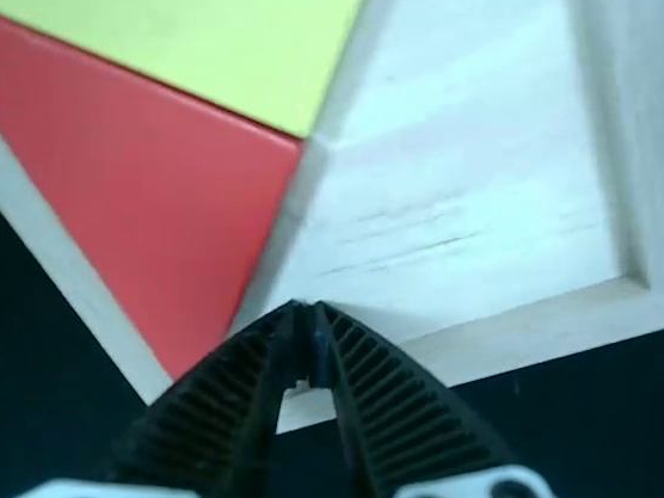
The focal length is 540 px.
[request] How far from the camera would you say pixel 449,207 is?
1. 8 inches 2. 3 inches 3. 5 inches
[reply] 3
[request] How far is pixel 474,12 to pixel 229,343?
1. 5 inches 2. 3 inches
[reply] 2
[request] Could you figure out which of pixel 370,56 and pixel 201,326 is farther away?
1. pixel 201,326 2. pixel 370,56
[reply] 1
[request] Could you estimate how far pixel 227,442 is from the camera?
1. 4 inches 2. 6 inches
[reply] 1
